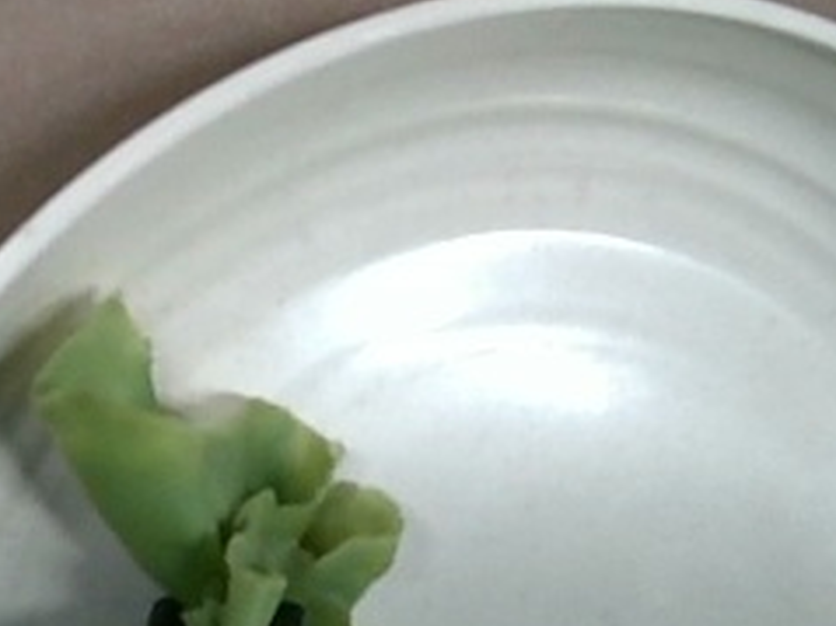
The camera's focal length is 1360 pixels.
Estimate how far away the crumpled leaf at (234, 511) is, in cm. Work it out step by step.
Real size ≈ 2.5 cm
Edge pixels: (141, 567), (337, 450)
Apparent size = √((337 - 141)² + (567 - 450)²) = 228 px
Distance from the camera = focal length · real size / apparent size = 1360 · 2.5 / 228 = 14.9 cm
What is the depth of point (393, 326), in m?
0.163
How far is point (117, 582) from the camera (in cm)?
15.9
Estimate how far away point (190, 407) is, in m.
0.156
